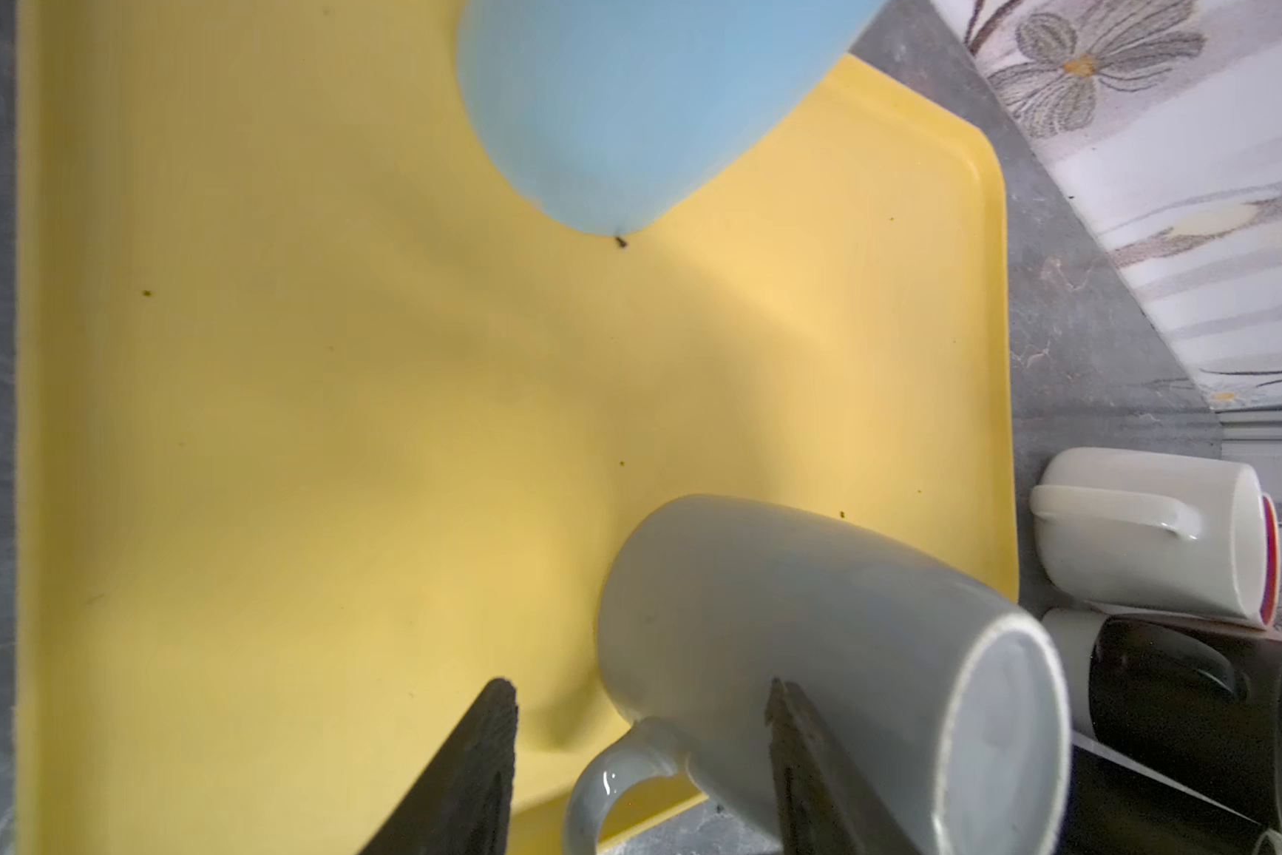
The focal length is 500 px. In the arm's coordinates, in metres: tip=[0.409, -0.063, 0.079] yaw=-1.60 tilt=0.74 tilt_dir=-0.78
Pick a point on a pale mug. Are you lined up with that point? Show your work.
Pale mug: at (751, 594)
Spot straight below the gripper: (526, 611)
Offset right in the picture: about 0.032 m
Offset up in the picture: about 0.014 m
Picture right, in the arm's axes = (cos(yaw), sin(yaw)) = (cos(-1.60), sin(-1.60)) = (-0.029, -1.000)
Picture up, in the arm's axes = (-sin(yaw), cos(yaw)) = (1.000, -0.029)
Move = offset right * picture right + offset up * picture up = 0.032 * (-0.029, -1.000) + 0.014 * (1.000, -0.029) = (0.013, -0.032) m
Goal = tip + move = (0.409, -0.063) + (0.013, -0.032) = (0.422, -0.095) m
Length of the move = sqrt(0.013^2 + (-0.032)^2) = 0.035 m
Lined up (within 0.02 m)? 0.035 >= 0.02, so no
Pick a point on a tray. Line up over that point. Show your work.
Tray: at (372, 396)
Spot straight below the gripper: (526, 611)
Offset right in the picture: about -0.043 m
Offset up in the picture: about 0.059 m
Picture right, in the arm's axes = (cos(yaw), sin(yaw)) = (cos(-1.60), sin(-1.60)) = (-0.029, -1.000)
Picture up, in the arm's axes = (-sin(yaw), cos(yaw)) = (1.000, -0.029)
Move = offset right * picture right + offset up * picture up = -0.043 * (-0.029, -1.000) + 0.059 * (1.000, -0.029) = (0.060, 0.041) m
Goal = tip + move = (0.409, -0.063) + (0.060, 0.041) = (0.469, -0.022) m
Length of the move = sqrt(0.060^2 + 0.041^2) = 0.073 m
Already lined up (within 0.02 m)? 0.073 >= 0.02, so no
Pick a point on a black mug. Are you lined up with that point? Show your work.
Black mug: at (1185, 692)
Spot straight below the gripper: (526, 611)
Offset right in the picture: about 0.326 m
Offset up in the picture: about -0.075 m
Picture right, in the arm's axes = (cos(yaw), sin(yaw)) = (cos(-1.60), sin(-1.60)) = (-0.029, -1.000)
Picture up, in the arm's axes = (-sin(yaw), cos(yaw)) = (1.000, -0.029)
Move = offset right * picture right + offset up * picture up = 0.326 * (-0.029, -1.000) + (-0.075) * (1.000, -0.029) = (-0.084, -0.324) m
Goal = tip + move = (0.409, -0.063) + (-0.084, -0.324) = (0.325, -0.387) m
Length of the move = sqrt((-0.084)^2 + (-0.324)^2) = 0.335 m
Lined up (within 0.02 m)? 0.335 >= 0.02, so no
